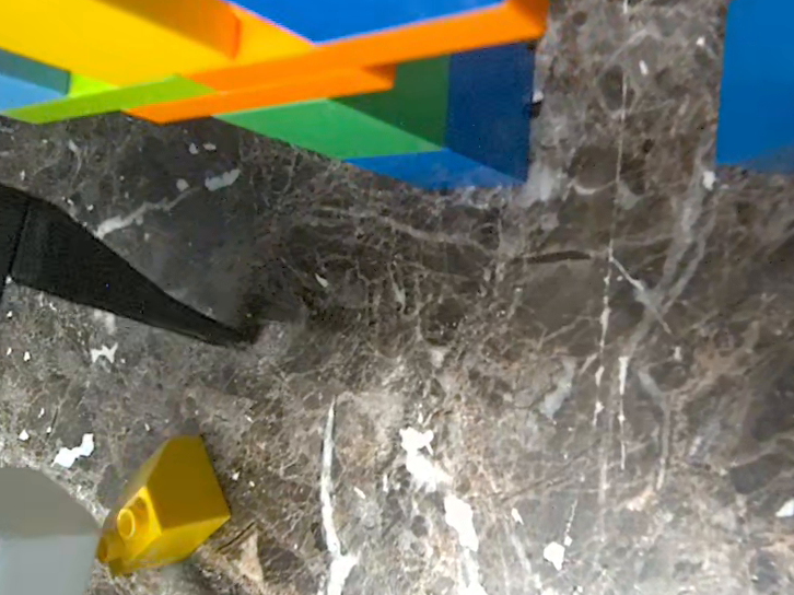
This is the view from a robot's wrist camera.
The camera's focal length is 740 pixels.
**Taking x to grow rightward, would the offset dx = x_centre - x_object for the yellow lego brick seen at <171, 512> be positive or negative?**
positive

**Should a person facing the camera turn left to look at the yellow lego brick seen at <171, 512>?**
no

